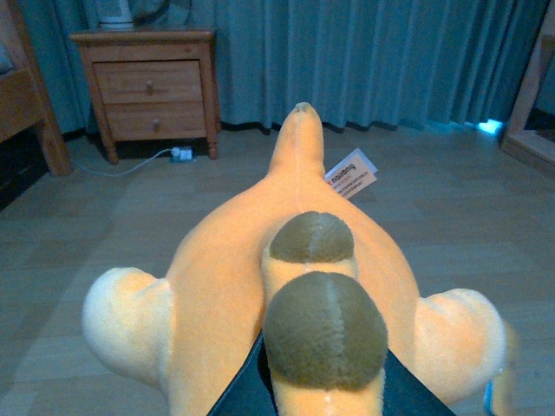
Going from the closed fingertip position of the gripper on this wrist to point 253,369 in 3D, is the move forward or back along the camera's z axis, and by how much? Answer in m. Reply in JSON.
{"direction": "back", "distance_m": 0.031}

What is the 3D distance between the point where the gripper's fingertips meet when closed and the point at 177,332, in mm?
60

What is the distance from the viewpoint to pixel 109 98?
4.247 feet

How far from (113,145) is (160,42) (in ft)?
1.466

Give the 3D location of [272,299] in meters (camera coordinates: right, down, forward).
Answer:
(-0.001, 0.019, 0.073)

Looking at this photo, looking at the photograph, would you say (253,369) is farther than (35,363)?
No

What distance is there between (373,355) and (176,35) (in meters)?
1.391

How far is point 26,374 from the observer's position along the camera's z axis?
2.139 feet

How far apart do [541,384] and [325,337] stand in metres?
0.813

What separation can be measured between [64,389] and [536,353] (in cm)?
92.3

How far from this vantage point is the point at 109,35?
3.958 ft

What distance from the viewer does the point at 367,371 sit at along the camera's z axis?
61 millimetres

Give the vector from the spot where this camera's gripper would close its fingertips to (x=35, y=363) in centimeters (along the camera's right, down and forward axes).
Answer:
(-48.3, 27.7, 57.1)

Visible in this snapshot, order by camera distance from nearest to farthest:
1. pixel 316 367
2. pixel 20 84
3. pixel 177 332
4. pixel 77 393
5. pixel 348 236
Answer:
pixel 316 367 < pixel 348 236 < pixel 177 332 < pixel 77 393 < pixel 20 84

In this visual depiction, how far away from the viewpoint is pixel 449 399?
14.2 centimetres

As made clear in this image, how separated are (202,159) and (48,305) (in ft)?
2.722

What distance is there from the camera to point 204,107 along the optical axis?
1371mm

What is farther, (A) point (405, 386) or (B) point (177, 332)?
(B) point (177, 332)

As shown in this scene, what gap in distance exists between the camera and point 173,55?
1263mm

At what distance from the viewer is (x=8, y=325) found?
0.753 metres

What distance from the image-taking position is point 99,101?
130.4 centimetres

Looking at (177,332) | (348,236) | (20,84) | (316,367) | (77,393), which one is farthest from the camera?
(20,84)

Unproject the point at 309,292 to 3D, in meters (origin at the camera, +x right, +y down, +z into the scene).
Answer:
(0.006, 0.016, 0.066)

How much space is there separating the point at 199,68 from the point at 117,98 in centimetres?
33.0

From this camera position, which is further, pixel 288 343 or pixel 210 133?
pixel 210 133

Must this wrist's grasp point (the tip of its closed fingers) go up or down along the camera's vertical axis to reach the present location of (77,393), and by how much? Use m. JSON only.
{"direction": "down", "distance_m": 0.313}

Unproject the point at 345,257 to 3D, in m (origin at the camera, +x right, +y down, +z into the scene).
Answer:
(0.016, 0.011, 0.079)
